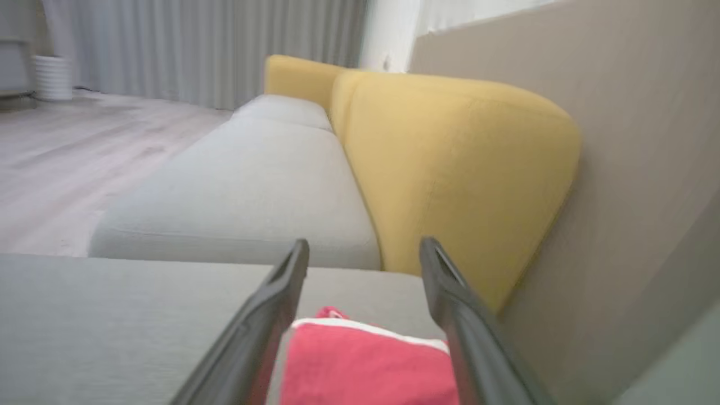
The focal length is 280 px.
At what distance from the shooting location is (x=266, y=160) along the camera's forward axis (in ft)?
2.664

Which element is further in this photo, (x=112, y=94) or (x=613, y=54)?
(x=112, y=94)

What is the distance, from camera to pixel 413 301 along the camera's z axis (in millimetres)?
406

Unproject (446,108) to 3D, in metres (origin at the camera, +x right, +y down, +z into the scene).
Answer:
(0.150, -0.205, 0.484)

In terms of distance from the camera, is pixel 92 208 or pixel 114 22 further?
pixel 114 22

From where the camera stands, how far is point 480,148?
453 mm

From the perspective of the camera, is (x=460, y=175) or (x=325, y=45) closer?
(x=460, y=175)

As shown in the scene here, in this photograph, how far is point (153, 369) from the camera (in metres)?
0.236

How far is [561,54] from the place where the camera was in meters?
0.583

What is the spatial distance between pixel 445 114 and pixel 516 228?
254 mm

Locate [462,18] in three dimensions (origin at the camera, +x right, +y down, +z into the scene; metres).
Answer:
(0.512, -1.048, 1.373)

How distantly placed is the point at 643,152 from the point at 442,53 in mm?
959

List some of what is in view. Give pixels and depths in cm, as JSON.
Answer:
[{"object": "yellow backrest", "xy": [450, 157], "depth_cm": 46.5}]

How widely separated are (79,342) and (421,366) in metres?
0.308

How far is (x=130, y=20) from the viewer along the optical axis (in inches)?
102.70

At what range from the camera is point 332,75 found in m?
2.364

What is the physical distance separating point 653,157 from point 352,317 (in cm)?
51.4

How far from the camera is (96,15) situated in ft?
8.286
